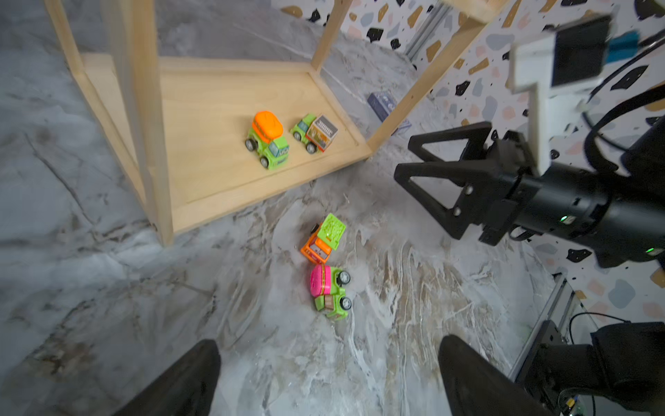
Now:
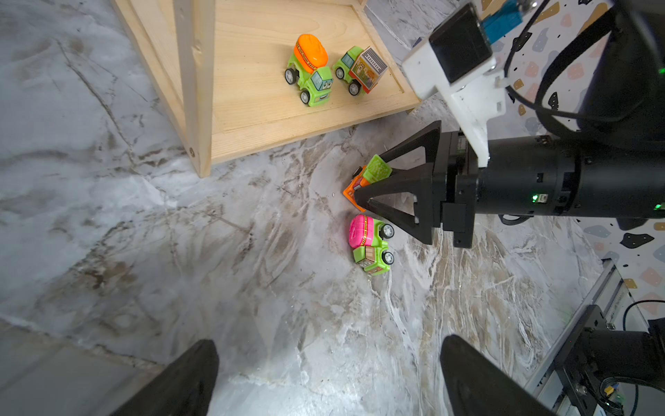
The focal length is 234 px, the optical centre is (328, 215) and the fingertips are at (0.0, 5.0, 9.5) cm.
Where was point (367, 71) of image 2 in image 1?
[320, 135]
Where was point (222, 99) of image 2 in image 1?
[185, 173]
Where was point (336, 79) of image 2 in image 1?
[293, 142]
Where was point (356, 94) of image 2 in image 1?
[313, 153]
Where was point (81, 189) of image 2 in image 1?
[43, 273]
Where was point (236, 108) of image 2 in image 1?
[199, 180]
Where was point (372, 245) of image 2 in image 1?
[331, 293]
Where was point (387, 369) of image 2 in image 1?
[353, 414]
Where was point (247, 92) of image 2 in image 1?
[209, 164]
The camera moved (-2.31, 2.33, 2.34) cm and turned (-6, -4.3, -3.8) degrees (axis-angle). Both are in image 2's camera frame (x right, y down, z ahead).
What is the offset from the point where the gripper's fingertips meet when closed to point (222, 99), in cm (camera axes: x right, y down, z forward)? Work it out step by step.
In image 1: (185, 173)
Lens distortion: small, but non-square pixels can throw off triangulation
Estimated depth ≈ 19.4 cm
Right of the camera ≈ -8.8 cm
Down from the camera ≈ -9.1 cm
From the fingertips = (right, down, depth) - fingertips = (-8.8, -9.1, 19.4) - (0.0, 5.0, 9.5) = (-8.8, -14.1, 9.9) cm
Is that point where the fingertips would close? no
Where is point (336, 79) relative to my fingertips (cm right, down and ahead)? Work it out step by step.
In image 1: (293, 142)
Lens distortion: small, but non-square pixels can throw off triangulation
Estimated depth ≈ 26.9 cm
Right of the camera ≈ 0.9 cm
Down from the camera ≈ -14.8 cm
From the fingertips = (right, down, depth) - fingertips = (0.9, -14.8, 26.9) - (0.0, 5.0, 9.5) = (0.9, -19.8, 17.4) cm
Is that point where the fingertips would close? no
